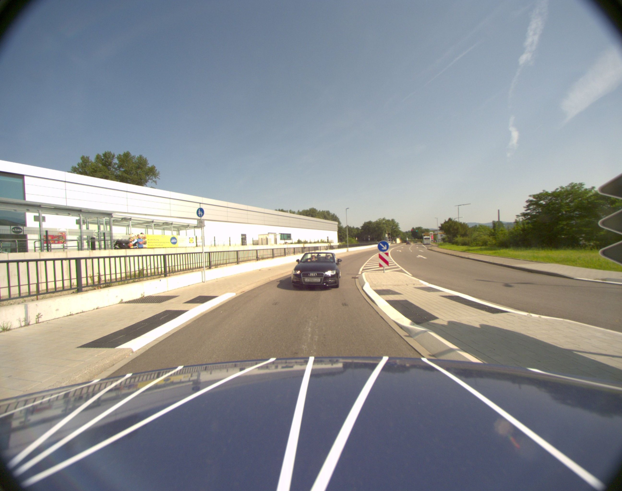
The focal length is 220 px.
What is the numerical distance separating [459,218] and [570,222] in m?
36.5

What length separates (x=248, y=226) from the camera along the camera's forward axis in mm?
37166

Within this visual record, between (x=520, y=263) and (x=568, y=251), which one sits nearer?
(x=520, y=263)

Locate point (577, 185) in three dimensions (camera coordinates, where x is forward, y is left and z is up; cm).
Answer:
(2317, -2808, 662)

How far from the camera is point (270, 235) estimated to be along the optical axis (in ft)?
121

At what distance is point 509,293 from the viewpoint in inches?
305

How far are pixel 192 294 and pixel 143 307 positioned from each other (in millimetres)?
1618

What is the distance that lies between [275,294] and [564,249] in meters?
32.0

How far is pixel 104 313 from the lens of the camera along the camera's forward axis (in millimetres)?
5685

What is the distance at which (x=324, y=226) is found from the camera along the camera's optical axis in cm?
6297

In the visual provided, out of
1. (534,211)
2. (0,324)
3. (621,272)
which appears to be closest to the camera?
(621,272)

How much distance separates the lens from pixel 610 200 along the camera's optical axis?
2.96 metres

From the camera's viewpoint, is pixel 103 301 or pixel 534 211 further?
pixel 534 211

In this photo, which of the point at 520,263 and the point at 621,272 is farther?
the point at 520,263

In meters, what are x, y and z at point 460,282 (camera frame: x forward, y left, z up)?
(10.15, -6.90, -1.60)

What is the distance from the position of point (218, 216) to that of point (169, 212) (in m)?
6.68

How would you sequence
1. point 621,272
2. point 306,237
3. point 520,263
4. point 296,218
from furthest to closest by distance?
point 306,237, point 296,218, point 520,263, point 621,272

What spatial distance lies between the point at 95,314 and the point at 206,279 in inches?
164

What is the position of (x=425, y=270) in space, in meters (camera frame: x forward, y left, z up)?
(14.76, -7.66, -1.51)

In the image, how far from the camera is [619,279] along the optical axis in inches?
115

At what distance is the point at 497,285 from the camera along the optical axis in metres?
9.24

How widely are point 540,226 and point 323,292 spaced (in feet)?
99.3

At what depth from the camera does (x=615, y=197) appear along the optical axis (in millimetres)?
2932
